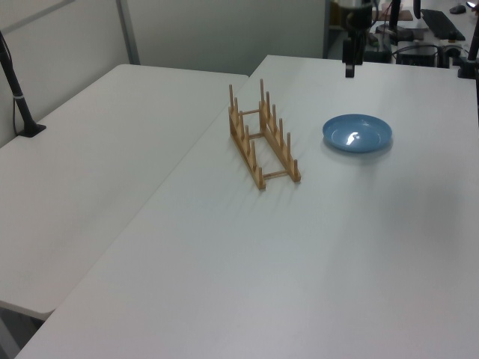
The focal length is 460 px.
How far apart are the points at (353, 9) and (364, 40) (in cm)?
10.1
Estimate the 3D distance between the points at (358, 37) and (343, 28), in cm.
4.2
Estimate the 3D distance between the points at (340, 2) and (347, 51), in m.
0.118
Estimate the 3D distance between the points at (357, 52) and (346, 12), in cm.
10.0
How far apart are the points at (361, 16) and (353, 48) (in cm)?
7.6
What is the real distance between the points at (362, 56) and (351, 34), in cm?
11.6
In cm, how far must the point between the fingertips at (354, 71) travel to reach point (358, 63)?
4.5
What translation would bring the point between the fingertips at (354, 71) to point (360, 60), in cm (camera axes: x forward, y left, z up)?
2.3, -2.2, 3.4
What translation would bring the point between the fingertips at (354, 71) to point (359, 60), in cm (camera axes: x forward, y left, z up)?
2.3, -2.0, 3.6
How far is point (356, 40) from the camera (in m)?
1.123
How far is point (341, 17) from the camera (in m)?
1.124
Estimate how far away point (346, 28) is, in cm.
111.9
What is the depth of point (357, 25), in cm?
110.3
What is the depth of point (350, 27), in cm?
111.1
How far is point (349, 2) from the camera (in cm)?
107.5
